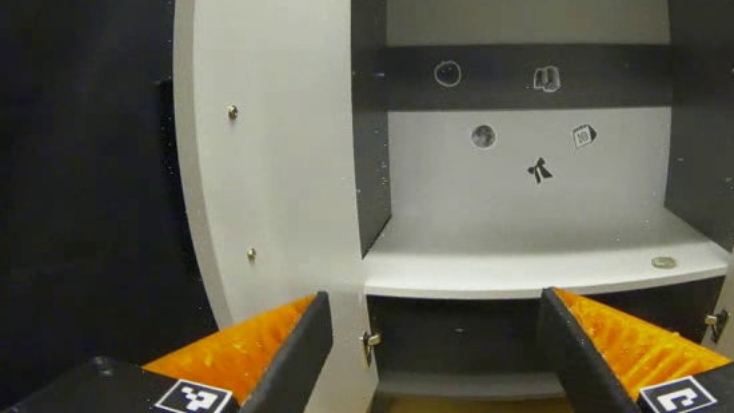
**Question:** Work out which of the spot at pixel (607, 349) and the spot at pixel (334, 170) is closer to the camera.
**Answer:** the spot at pixel (607, 349)

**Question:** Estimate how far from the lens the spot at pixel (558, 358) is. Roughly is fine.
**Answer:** 127 millimeters

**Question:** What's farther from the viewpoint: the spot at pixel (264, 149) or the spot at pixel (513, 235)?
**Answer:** the spot at pixel (513, 235)

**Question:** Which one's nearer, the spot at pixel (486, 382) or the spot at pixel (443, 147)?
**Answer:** the spot at pixel (486, 382)

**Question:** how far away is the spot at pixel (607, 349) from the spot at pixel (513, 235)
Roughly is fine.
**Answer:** 528 millimeters

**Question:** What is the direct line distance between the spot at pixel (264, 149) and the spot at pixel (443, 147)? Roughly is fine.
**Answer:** 455 millimeters

